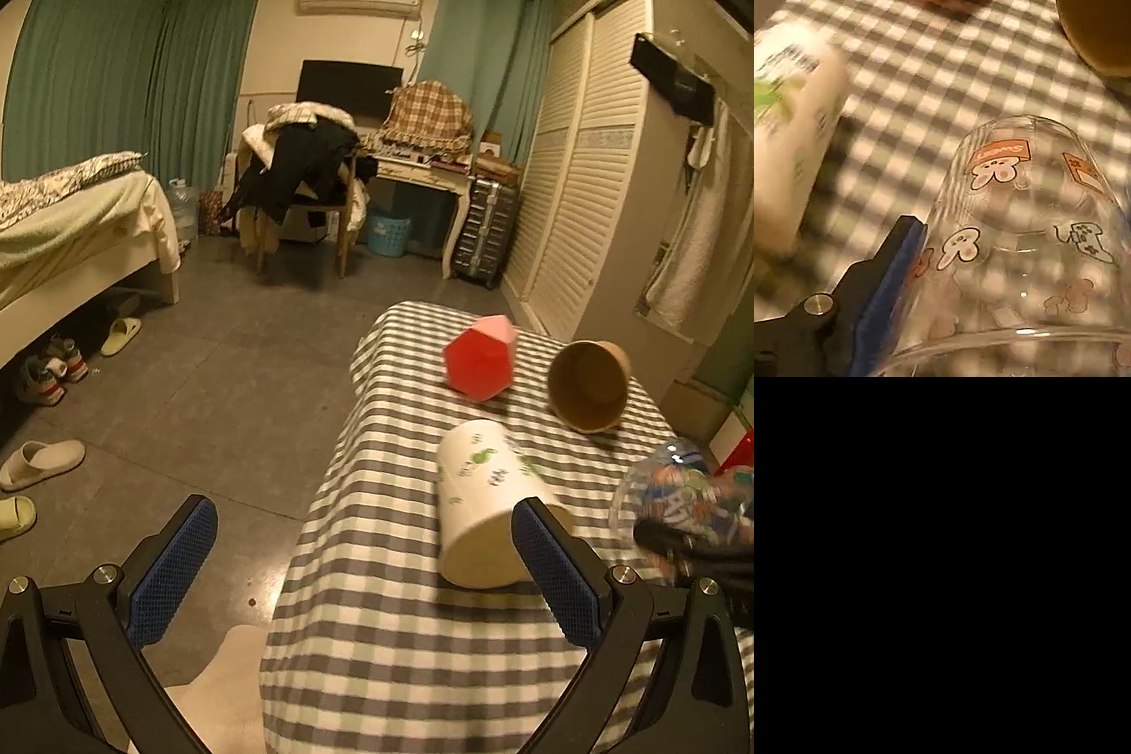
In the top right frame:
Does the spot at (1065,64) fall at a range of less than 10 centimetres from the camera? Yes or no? No.
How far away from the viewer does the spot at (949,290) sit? 8.2 centimetres.
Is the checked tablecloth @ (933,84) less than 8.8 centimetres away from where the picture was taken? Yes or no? No.
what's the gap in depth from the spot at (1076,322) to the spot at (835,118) 10.3 centimetres.
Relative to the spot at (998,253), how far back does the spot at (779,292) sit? 8.2 centimetres.
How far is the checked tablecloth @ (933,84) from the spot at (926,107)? 1.5 centimetres.
